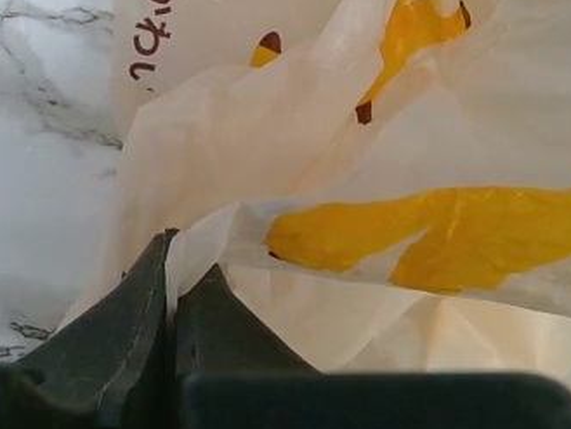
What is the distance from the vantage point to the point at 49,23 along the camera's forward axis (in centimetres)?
20.4

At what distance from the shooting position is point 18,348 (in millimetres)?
228

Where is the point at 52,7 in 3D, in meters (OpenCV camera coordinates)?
(-0.073, -0.065, 0.203)

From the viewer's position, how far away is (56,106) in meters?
0.211

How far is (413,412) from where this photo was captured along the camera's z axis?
0.109 ft

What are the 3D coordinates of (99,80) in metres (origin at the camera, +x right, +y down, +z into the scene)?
(-0.060, -0.043, 0.213)

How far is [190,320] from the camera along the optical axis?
0.317 ft

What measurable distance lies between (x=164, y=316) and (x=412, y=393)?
70 millimetres

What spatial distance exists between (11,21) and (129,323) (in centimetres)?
14.4

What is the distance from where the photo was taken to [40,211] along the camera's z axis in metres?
0.218

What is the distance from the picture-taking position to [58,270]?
22.5cm

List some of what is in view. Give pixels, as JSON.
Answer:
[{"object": "plastic bag", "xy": [483, 91]}]

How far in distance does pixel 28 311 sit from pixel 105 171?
0.181ft

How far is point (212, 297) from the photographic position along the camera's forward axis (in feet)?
0.350
